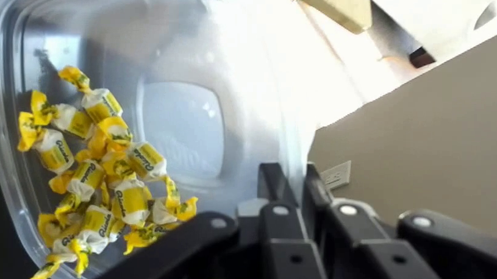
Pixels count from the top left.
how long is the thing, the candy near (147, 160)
Roughly 20 mm
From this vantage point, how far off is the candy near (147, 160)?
Roughly 206 mm
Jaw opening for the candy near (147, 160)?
Roughly 14 mm
